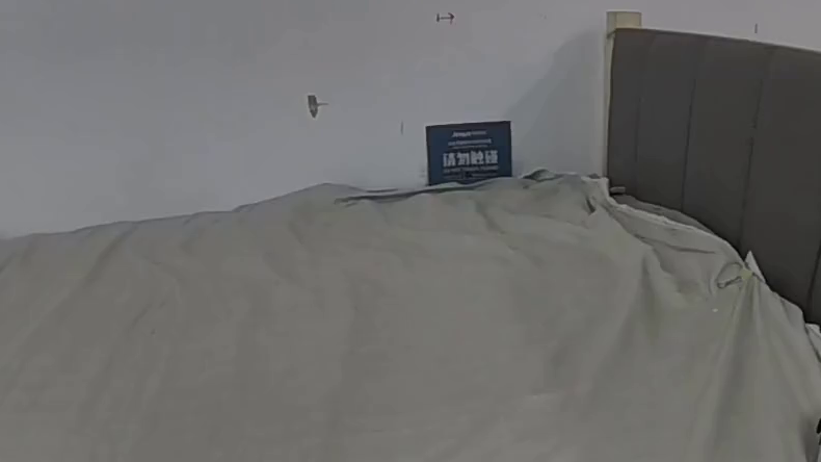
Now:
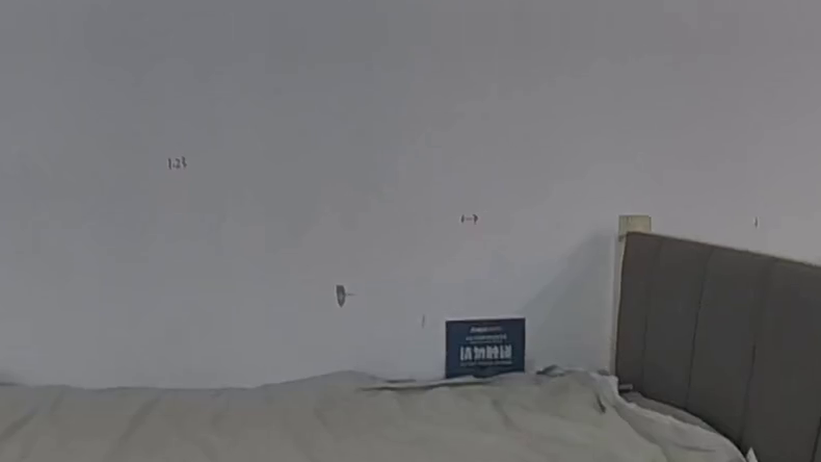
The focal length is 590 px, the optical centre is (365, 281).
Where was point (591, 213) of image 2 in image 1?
[576, 10]
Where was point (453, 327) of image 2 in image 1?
[434, 132]
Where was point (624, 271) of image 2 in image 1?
[613, 69]
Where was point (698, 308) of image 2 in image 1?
[691, 102]
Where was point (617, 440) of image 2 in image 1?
[606, 240]
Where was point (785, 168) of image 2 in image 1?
out of view
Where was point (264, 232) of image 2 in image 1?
[227, 47]
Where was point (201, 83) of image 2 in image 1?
out of view
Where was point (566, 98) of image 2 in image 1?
out of view
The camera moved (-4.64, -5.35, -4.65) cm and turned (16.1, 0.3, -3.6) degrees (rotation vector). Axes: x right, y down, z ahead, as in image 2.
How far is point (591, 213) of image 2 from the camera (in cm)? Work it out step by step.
In image 1: (576, 10)
Lens distortion: too large to triangulate
Depth ≈ 123.7 cm
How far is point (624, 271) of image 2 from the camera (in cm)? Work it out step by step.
In image 1: (613, 69)
Lens distortion: too large to triangulate
Depth ≈ 113.1 cm
